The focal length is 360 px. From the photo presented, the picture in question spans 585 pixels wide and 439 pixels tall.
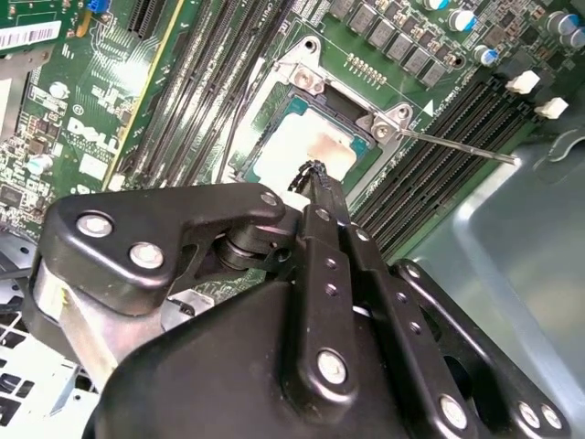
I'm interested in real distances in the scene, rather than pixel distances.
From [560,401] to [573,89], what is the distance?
14.2cm

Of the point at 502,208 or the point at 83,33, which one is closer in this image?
the point at 83,33

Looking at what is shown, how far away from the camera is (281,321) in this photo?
0.260ft

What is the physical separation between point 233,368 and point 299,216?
7.2 cm

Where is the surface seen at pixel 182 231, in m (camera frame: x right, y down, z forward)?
(-0.026, 0.004, 0.086)

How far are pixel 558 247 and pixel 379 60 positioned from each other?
0.367 feet

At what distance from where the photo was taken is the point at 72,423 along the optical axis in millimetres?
190

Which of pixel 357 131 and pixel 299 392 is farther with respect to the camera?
pixel 357 131

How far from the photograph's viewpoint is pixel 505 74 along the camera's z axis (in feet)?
0.504

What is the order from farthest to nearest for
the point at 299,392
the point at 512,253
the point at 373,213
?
the point at 373,213 > the point at 512,253 > the point at 299,392

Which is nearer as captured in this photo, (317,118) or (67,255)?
(67,255)

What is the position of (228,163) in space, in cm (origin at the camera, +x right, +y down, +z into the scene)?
(-3.3, -2.9, 19.4)

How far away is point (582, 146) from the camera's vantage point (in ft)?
0.527

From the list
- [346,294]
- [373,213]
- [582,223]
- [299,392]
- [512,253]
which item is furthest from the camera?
[373,213]

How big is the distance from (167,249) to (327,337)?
3.8 centimetres

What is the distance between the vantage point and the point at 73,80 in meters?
0.174

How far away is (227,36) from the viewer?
0.161m

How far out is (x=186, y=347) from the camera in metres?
0.062

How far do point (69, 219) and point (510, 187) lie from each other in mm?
198

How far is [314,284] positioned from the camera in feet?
0.274

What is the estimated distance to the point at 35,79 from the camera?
0.569 ft

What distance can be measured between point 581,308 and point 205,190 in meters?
0.139

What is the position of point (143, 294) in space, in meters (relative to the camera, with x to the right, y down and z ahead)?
(-0.028, 0.015, 0.069)
